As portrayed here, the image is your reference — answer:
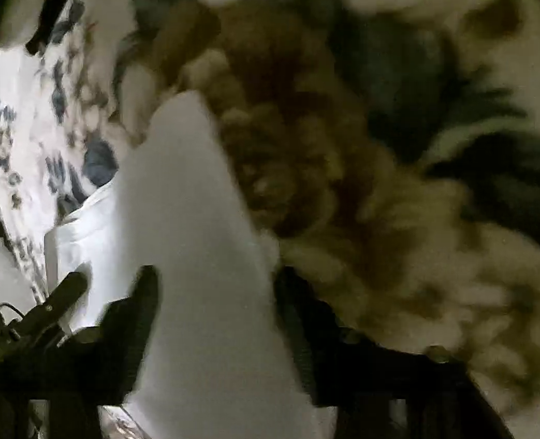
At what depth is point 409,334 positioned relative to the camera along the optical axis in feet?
0.396

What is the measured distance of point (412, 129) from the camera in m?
0.096

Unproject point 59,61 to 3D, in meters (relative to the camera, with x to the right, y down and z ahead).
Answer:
(-0.170, -0.130, 0.194)

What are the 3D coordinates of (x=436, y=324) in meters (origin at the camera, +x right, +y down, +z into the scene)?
(0.070, 0.044, 0.113)

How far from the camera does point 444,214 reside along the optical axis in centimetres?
10.0

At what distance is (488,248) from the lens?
0.307 feet

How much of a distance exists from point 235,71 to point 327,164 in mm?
55

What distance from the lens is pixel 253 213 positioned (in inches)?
5.62

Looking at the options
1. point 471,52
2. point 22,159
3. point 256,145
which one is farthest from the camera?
point 22,159

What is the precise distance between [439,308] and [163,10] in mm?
185

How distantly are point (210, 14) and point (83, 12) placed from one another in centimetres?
12.3

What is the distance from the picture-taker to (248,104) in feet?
0.412

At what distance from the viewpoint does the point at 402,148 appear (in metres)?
0.101

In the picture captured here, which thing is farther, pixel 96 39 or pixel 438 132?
pixel 96 39

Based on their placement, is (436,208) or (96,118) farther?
(96,118)

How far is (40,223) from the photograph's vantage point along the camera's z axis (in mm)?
353

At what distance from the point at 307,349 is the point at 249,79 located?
10.2cm

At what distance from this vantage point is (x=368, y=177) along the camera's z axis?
0.111 m

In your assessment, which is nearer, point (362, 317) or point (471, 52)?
point (471, 52)

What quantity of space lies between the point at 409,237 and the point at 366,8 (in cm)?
8.2

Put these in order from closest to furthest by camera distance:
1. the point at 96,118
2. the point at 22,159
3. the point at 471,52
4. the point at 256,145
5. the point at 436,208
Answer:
the point at 471,52
the point at 436,208
the point at 256,145
the point at 96,118
the point at 22,159

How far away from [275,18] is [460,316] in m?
0.137

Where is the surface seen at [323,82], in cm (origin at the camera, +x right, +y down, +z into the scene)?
(2.1, -4.9, 10.6)
